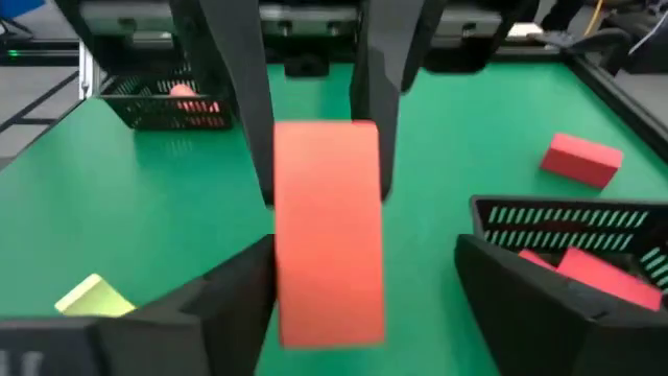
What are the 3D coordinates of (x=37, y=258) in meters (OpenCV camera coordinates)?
(-0.247, 0.057, 0.277)

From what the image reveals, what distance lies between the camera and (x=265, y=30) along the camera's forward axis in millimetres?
144

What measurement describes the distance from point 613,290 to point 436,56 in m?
0.202

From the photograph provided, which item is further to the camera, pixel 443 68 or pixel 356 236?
pixel 443 68

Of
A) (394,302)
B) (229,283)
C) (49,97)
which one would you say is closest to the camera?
(229,283)

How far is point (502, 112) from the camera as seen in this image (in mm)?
431

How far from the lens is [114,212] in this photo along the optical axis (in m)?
0.314

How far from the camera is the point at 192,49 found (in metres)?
0.127

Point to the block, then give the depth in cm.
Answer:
(329, 231), 8.8 cm

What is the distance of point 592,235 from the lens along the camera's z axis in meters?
0.261

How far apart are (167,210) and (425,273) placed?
0.780ft

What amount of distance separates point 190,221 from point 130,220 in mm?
55

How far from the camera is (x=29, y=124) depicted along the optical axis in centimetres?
206.0

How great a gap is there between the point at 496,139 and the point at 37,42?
2.415ft

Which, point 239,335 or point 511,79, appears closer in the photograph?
point 239,335

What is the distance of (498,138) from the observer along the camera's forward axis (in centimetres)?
39.3

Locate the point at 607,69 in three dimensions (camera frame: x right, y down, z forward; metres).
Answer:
(0.424, -0.188, 0.522)

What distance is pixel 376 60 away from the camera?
10.7 centimetres
